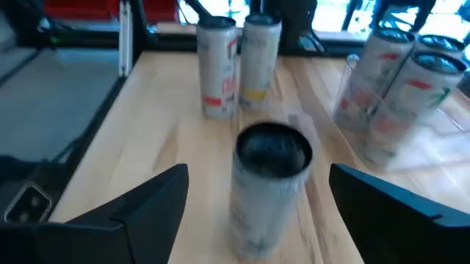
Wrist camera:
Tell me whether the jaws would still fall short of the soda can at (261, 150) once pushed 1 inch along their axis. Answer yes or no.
yes
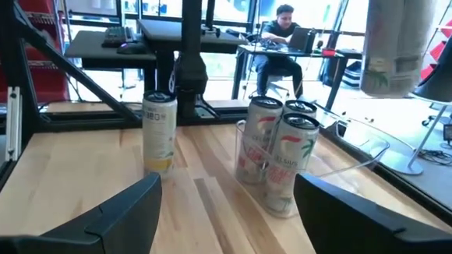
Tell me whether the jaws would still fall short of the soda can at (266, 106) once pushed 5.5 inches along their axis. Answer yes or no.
yes
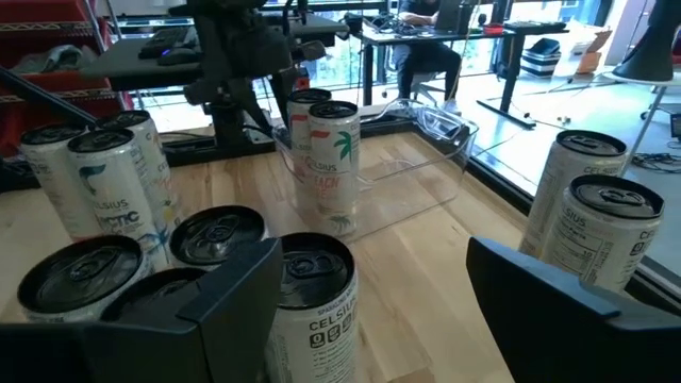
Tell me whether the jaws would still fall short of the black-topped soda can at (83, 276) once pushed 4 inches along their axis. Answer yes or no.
no
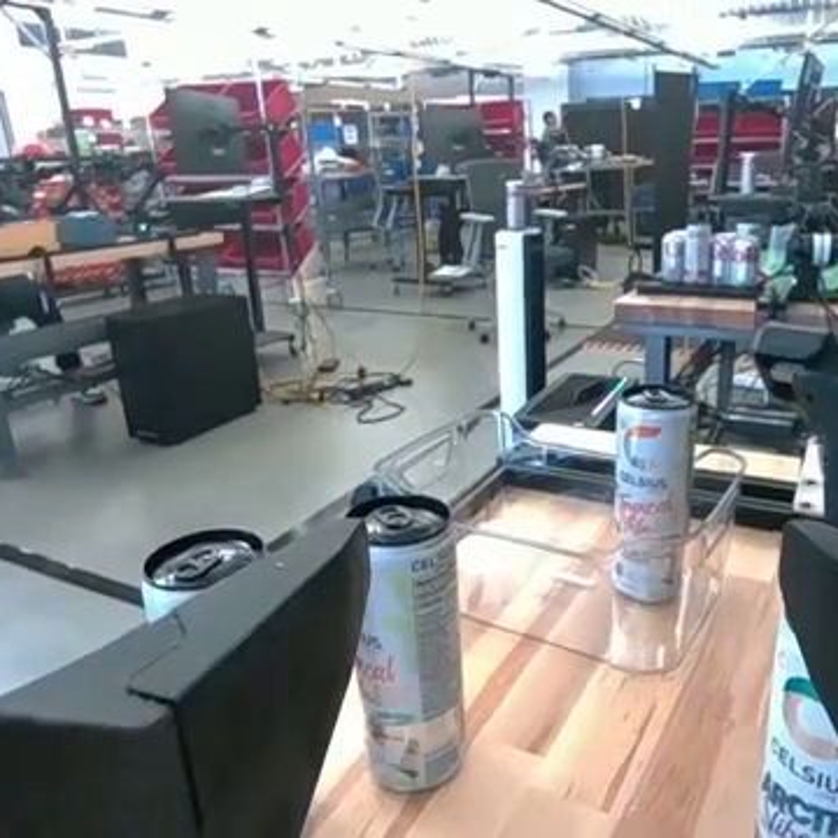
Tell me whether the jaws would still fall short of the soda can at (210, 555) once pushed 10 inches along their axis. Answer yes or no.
no
